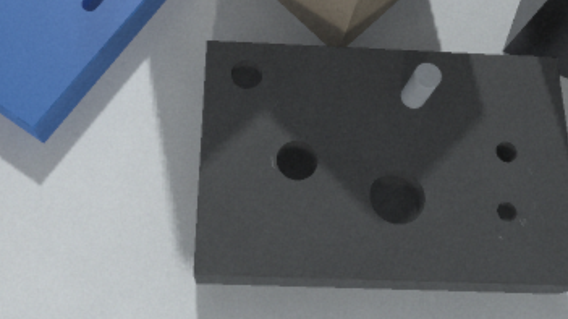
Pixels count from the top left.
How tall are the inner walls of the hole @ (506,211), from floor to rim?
3 millimeters
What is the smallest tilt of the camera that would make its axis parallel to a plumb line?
18°
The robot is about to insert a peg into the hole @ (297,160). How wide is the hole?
11 millimeters
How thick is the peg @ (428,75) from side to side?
7 millimeters
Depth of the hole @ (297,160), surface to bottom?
10 millimeters
